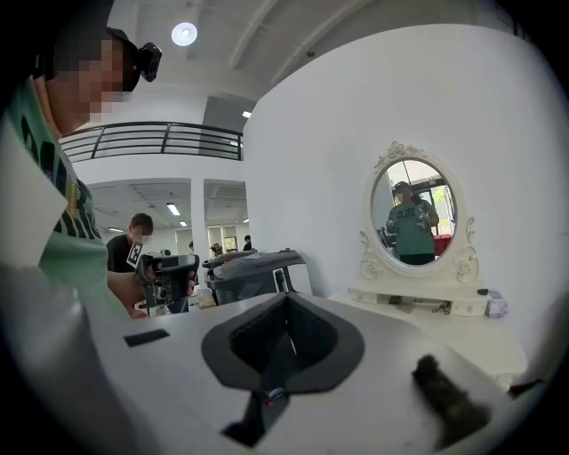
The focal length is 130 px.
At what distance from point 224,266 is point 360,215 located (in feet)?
3.17

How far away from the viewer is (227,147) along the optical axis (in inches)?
101.07

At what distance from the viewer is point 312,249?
1.15 meters

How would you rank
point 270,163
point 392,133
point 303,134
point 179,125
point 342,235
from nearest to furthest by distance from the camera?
point 392,133, point 342,235, point 303,134, point 270,163, point 179,125

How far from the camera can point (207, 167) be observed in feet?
6.96

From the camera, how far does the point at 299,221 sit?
1.27 m

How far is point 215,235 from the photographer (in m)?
5.62

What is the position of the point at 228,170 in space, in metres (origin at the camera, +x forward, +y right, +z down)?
(2.345, -1.098, -1.084)

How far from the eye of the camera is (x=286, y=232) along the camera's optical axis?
1451 mm

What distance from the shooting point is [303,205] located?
120.9 cm

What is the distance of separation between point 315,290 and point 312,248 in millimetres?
385

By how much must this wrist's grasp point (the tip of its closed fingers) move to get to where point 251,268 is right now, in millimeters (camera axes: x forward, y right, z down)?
(667, -199, 198)

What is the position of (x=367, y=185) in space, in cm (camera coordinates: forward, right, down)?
(72.0, 49.2, -25.1)

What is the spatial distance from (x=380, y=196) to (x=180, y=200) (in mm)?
4169

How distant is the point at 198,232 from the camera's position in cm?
190.4

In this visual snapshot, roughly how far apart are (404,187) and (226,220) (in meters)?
5.93

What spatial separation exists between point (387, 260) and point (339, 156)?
75.6cm

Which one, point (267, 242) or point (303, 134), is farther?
point (267, 242)

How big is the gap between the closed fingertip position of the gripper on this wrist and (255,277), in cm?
69.6

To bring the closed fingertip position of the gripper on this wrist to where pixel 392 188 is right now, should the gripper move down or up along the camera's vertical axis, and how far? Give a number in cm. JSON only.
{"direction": "up", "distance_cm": 27.2}

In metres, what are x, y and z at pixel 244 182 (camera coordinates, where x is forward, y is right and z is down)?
(2.510, -0.816, -0.871)

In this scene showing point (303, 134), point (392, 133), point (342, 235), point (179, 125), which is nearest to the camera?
point (392, 133)

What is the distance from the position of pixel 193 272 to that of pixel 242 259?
663 millimetres

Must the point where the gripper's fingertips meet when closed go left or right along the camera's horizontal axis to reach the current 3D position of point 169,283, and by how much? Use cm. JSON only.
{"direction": "left", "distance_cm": 24.4}

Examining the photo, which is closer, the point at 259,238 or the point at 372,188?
the point at 372,188

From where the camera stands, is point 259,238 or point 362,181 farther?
point 259,238

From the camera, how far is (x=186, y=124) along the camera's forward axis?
2.07m
